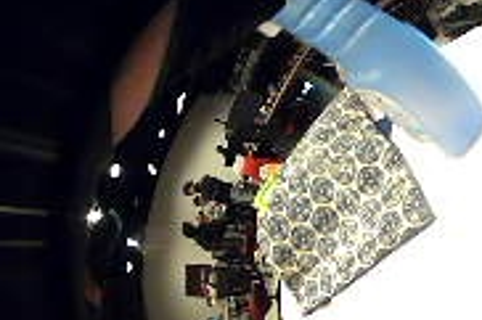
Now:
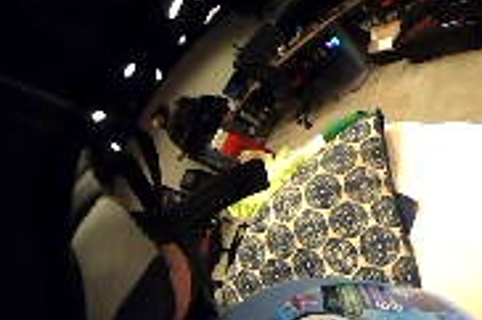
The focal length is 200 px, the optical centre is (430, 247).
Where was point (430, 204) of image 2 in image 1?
[398, 113]
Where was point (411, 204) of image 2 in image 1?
[387, 121]
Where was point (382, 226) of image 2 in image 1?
[368, 138]
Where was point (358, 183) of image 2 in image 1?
[346, 124]
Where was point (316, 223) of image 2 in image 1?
[322, 156]
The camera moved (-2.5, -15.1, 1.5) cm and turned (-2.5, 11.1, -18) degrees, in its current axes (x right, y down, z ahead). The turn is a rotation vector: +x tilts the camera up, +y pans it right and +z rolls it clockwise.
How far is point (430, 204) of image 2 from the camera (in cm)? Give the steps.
Same point in image 1: (398, 113)
Lens distortion: too large to triangulate
Depth by eye ≈ 19.5 cm
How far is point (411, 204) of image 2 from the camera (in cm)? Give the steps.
Same point in image 1: (387, 121)
Lens distortion: too large to triangulate
Depth by eye ≈ 20.2 cm
